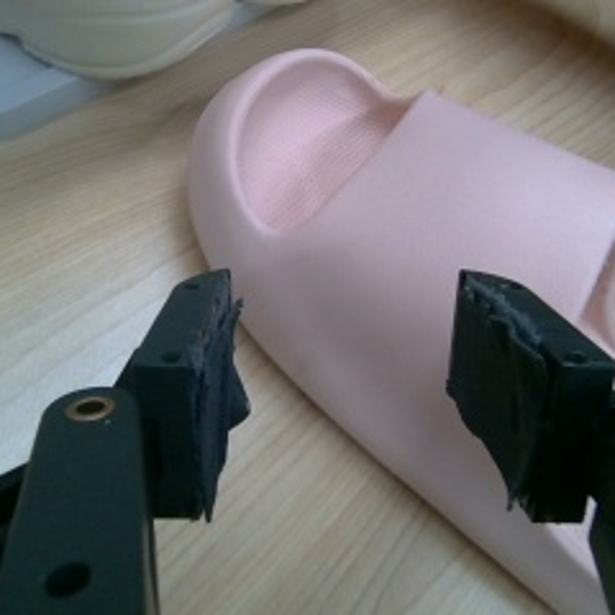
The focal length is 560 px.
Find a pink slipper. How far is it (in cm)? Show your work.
Pixel: (367, 190)
Edge pixels: (346, 429), (576, 157)
Size in pixels = sqrt((576 - 346)**2 + (429 - 157)**2) = 356 px
Real size ~ 10.4 cm
Distance = focal length * real size / size in pixels = 560 * 10.4 / 356 = 16.4 cm
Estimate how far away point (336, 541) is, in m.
0.17
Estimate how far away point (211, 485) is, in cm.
8.5
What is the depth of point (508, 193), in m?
0.15
